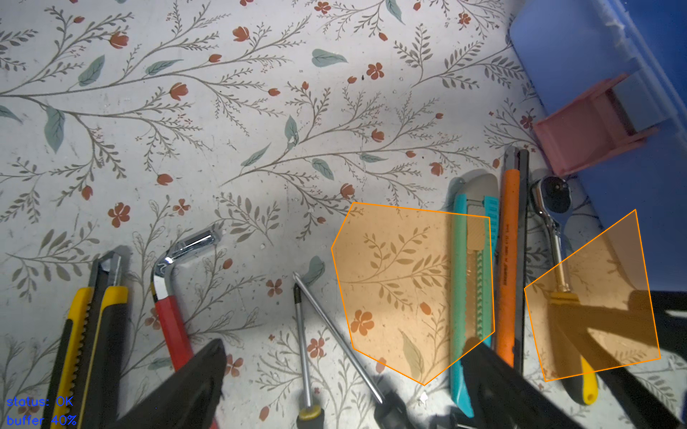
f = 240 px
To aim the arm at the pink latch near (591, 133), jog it 18.5 cm to the right and 5.8 cm up.
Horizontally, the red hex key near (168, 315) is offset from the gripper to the left.
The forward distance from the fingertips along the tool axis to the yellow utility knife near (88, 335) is 4.8 cm.
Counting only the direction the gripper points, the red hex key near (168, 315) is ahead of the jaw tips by 5.6 cm.
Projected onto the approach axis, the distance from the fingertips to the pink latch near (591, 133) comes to 12.1 cm.
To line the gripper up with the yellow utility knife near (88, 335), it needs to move 16.5 cm to the left.
